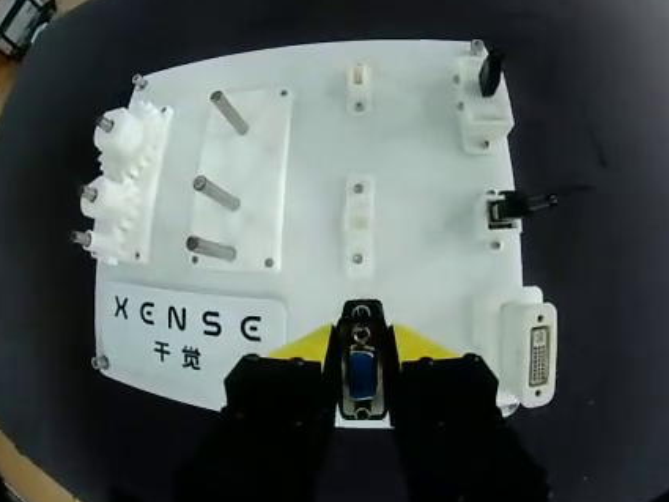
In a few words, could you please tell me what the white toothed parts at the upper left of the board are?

White gears

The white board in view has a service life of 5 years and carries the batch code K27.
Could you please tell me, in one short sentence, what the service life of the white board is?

The white board has a service life of 5 years.

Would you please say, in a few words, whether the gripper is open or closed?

Closed on an object

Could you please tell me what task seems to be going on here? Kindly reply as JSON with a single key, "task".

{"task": "handling a connector over an assembly practice board"}

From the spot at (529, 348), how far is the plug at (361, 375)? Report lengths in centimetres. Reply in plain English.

My estimate is 7.1 centimetres.

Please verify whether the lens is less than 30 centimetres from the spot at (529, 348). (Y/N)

Y

